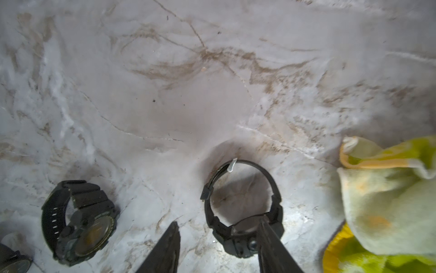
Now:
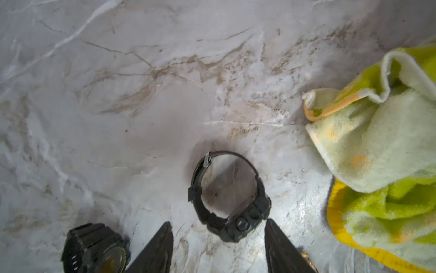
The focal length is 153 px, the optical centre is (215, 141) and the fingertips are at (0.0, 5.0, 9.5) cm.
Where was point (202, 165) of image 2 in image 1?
[225, 168]
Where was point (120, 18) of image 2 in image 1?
out of view
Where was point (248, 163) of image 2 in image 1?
[270, 183]
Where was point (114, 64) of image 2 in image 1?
[165, 25]
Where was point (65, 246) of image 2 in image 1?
[52, 195]
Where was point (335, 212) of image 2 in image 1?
[332, 257]
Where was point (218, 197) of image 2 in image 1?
[225, 203]
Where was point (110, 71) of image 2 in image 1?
[157, 31]
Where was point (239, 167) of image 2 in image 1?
[256, 181]
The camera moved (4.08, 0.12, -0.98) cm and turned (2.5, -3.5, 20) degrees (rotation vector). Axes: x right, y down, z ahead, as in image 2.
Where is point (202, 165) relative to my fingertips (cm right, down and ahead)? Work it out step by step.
Same point in image 1: (225, 168)
Lens distortion: small
Corrected for the turn = (225, 168) rotated by (-2.5, 3.5, -20) degrees = (244, 168)
Disparity in x = 244 - 202 = 42 px
Pixels from centre = 244 - 215 = 29 px
Depth = (focal length * move right - pixels from centre * move ahead) / disparity = (153 * 4.08 - 29 * (-0.98)) / 42 = (624.24 - (-28.42)) / 42 = 652.66 / 42 = 15.5 cm
Right of the camera = (x - centre x) * depth / focal length = (202 - 215) * 15.5 / 153 = -1.3 cm
Down from the camera = (y - centre y) * depth / focal length = (165 - 141) * 15.5 / 153 = 2.4 cm
Offset = (right, down, depth) - fingertips = (-1.3, 2.4, 15.5) - (0.0, 5.0, 9.5) = (-1.3, -2.6, 6.0) cm
Between the fingers? no
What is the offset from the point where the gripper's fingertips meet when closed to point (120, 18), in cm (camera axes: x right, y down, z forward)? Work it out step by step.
Same point in image 1: out of view, so can't triangulate
Depth: about 18.1 cm
Right of the camera: about -11.3 cm
Down from the camera: about -13.7 cm
Offset = (right, down, depth) - fingertips = (-11.3, -13.7, 18.1) - (0.0, 5.0, 9.5) = (-11.3, -18.7, 8.6) cm
Between the fingers? no
